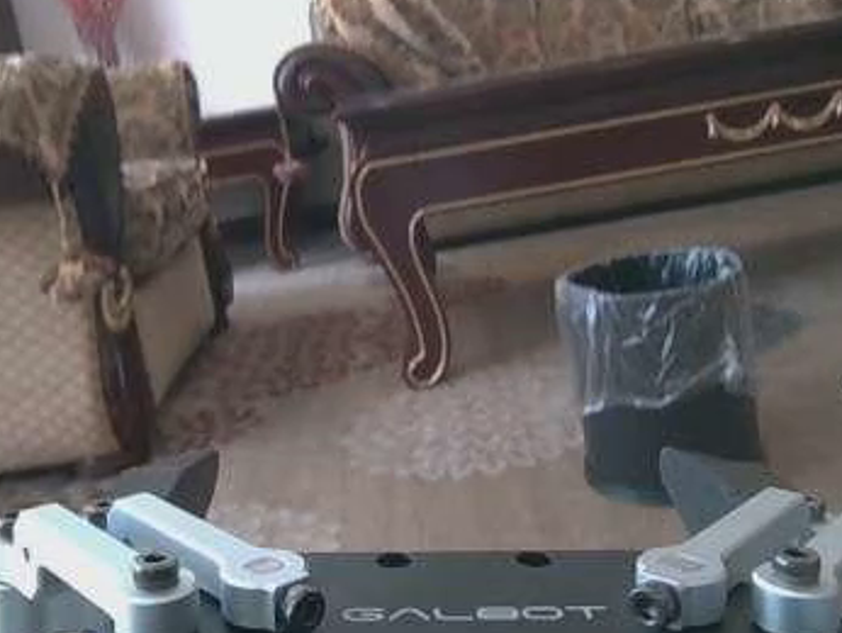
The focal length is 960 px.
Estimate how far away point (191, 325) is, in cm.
205.1
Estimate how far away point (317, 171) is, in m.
3.500
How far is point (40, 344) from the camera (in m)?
1.469
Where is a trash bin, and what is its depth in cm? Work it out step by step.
Position in the image: (658, 327)
Opposite edges: (575, 389), (750, 364)
Size in the image = √((750 − 575)² + (389 − 364)²) = 177 px
Actual size ≈ 20.2 cm
Depth = focal length × actual size / size in the image = 960 × 20.2 / 177 = 109.6 cm
